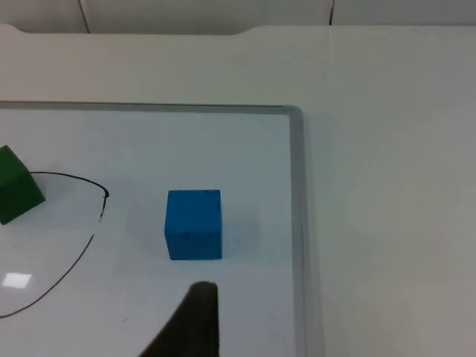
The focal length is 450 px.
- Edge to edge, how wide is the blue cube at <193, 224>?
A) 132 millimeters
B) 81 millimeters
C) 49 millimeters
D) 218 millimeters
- C) 49 millimeters
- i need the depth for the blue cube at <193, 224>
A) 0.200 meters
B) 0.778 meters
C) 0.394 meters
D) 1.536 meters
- C) 0.394 meters
